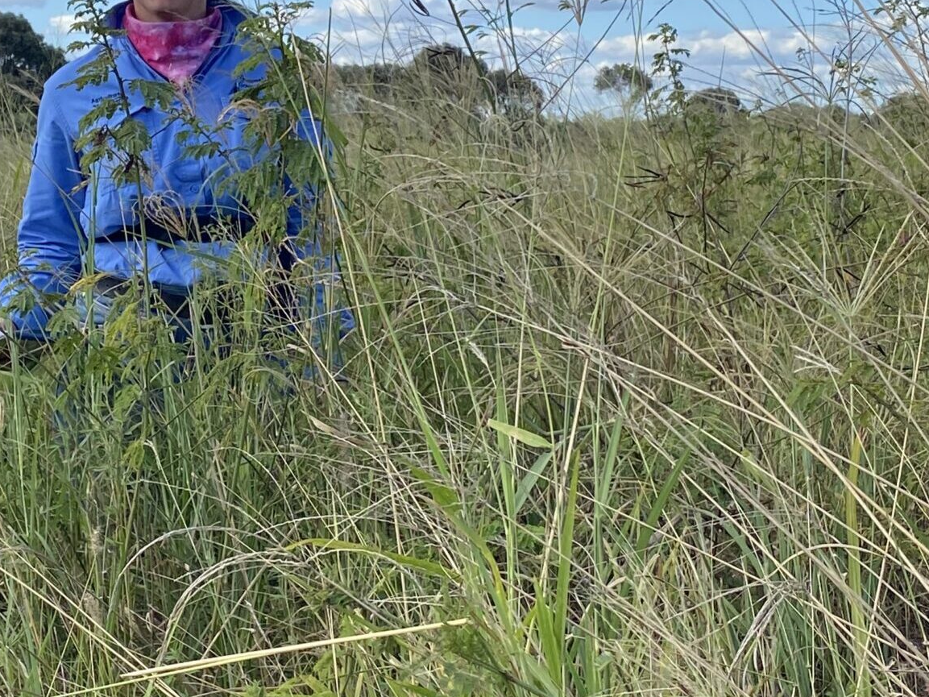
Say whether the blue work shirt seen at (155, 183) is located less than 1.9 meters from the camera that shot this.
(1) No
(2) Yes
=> 1
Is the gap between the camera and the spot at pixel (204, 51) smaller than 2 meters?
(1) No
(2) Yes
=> 1
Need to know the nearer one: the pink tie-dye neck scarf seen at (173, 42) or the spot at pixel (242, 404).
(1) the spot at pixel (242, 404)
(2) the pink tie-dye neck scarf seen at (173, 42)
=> 1
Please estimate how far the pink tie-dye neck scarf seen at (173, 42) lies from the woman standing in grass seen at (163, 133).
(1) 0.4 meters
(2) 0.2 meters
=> 1
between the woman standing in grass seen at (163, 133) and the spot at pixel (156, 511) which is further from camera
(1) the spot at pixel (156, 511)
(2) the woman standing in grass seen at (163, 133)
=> 2
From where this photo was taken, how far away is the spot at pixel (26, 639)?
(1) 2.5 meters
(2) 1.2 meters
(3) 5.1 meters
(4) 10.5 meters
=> 1
